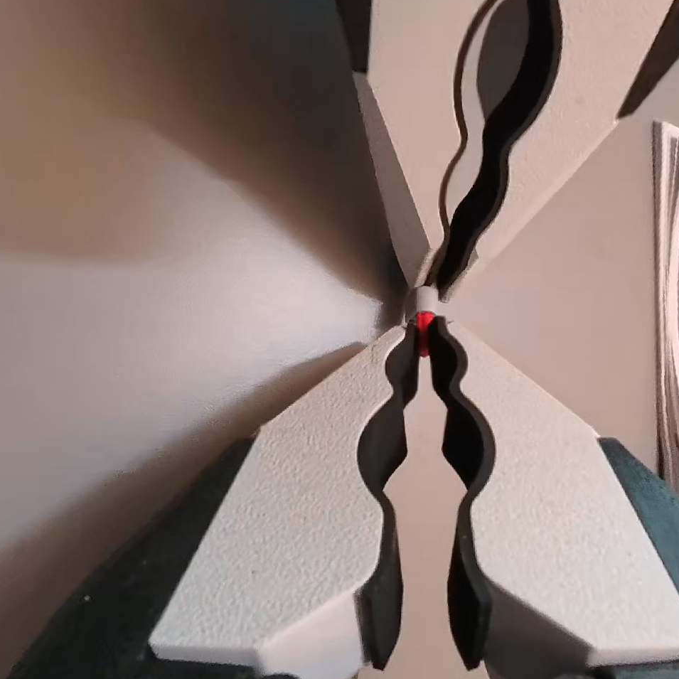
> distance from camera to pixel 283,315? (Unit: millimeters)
162 millimeters
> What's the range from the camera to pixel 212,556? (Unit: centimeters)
8 centimeters
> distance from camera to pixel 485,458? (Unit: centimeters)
9 centimeters
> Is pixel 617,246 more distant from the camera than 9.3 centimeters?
yes
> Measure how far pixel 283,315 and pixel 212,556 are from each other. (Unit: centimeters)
9 centimeters
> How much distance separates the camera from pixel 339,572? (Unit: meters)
0.07 meters
